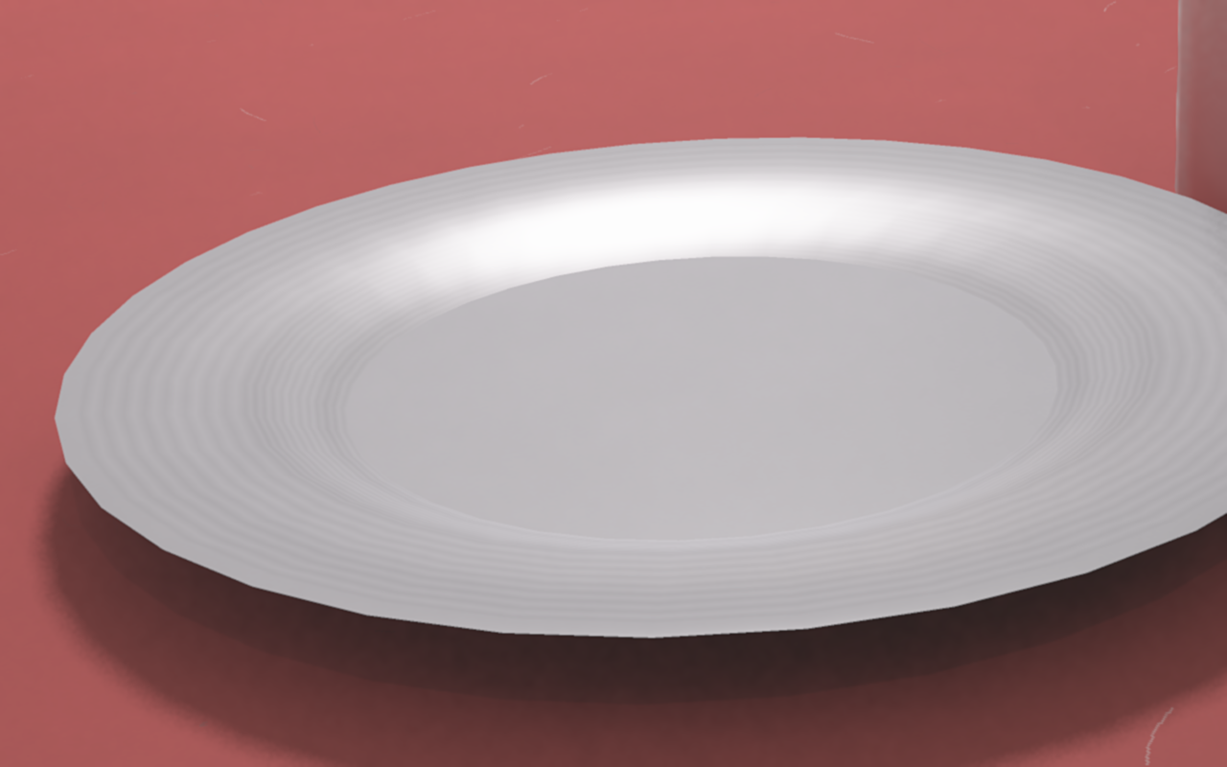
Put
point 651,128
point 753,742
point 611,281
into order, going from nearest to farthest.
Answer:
point 753,742
point 611,281
point 651,128

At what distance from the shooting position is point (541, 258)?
1.202 feet

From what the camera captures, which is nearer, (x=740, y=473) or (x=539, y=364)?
(x=740, y=473)

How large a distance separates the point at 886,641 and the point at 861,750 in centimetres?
2.4

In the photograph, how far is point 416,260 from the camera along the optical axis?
360mm

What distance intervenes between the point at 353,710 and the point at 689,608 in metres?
0.044

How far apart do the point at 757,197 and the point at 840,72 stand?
0.136m

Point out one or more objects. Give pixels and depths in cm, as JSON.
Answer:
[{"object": "plate", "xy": [675, 388], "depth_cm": 31.1}]

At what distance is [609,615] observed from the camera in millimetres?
226

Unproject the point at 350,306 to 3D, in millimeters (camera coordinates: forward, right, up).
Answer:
(343, -46, 14)

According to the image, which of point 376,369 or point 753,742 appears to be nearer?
point 753,742

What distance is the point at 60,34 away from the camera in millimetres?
608

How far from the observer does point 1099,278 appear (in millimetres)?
328

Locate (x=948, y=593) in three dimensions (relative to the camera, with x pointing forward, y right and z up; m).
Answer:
(0.225, 0.039, -0.024)

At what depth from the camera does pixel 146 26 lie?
2.007ft

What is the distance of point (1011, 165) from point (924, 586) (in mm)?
165

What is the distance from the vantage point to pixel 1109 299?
1.050 ft

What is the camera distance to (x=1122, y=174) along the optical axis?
0.410m
